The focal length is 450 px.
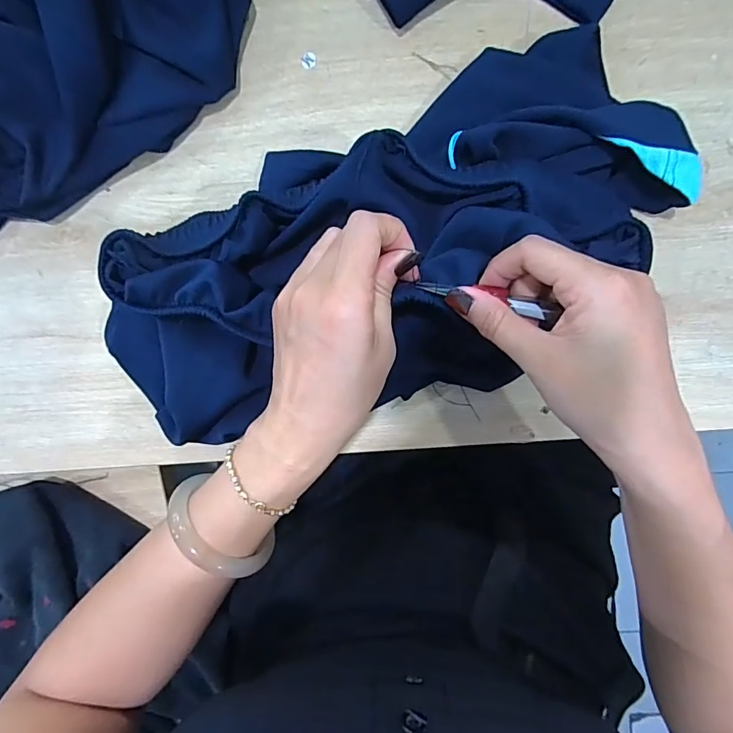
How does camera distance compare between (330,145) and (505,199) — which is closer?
(505,199)

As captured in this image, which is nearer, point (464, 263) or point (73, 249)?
point (464, 263)

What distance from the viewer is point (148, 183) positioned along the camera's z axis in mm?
354

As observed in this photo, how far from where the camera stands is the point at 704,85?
12.76 inches

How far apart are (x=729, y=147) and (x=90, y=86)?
0.455m

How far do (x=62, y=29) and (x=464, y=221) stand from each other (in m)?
0.291

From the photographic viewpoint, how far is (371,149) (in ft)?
0.929

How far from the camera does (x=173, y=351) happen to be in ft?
1.029

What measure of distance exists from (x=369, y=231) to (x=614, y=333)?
12.0 centimetres

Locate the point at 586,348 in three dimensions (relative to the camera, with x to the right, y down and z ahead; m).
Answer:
(0.101, -0.008, 0.207)

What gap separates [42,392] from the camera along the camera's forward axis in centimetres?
37.1

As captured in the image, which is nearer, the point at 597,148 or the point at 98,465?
the point at 597,148

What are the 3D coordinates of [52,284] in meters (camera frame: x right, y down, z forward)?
(-0.254, -0.066, 0.365)

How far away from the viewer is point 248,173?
348mm

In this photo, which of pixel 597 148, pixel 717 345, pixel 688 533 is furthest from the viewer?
pixel 717 345

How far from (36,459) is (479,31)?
0.485 meters

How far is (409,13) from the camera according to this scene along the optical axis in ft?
1.053

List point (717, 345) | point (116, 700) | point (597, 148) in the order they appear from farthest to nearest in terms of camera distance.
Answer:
point (717, 345) → point (597, 148) → point (116, 700)

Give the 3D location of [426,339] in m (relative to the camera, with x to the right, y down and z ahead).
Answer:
(0.043, -0.019, 0.323)

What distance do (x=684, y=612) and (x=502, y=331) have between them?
0.598ft

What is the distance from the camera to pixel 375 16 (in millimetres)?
333

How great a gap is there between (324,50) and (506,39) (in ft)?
0.441

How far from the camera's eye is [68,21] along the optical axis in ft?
0.968
